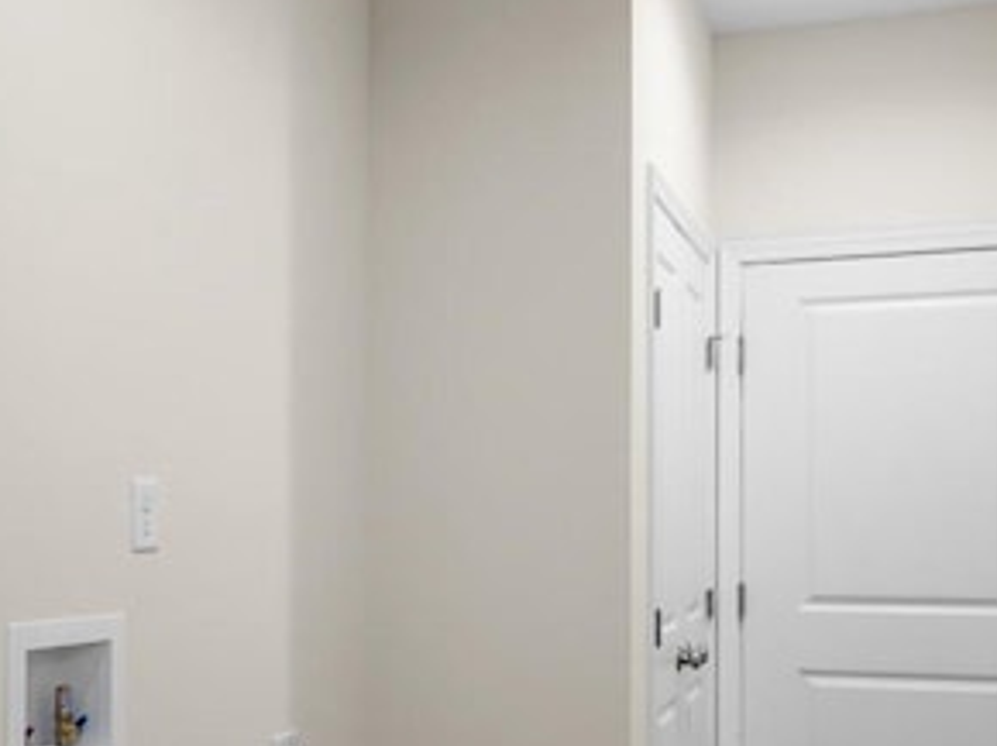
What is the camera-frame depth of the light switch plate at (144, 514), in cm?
228.1
